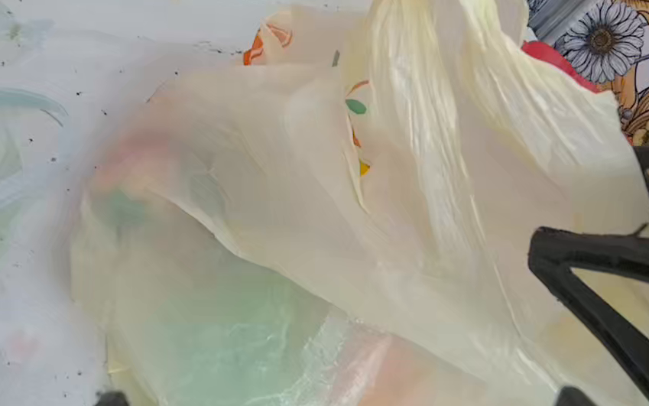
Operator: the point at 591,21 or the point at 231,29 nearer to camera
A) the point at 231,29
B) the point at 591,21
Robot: A
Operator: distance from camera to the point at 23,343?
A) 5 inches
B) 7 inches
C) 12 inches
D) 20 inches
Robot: C
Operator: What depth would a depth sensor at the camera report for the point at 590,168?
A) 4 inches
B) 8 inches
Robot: B
